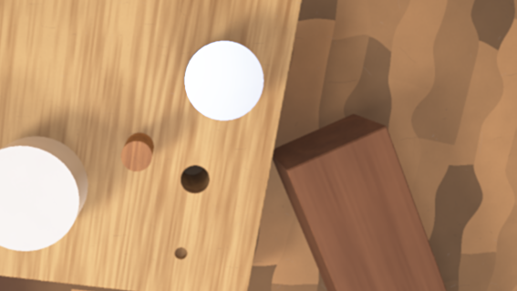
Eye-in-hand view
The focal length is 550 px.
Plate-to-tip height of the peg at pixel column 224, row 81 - 1 inch
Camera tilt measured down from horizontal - 77°
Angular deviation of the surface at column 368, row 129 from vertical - 1°
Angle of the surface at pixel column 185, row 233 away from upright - 90°
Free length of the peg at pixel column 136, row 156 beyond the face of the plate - 1 inch
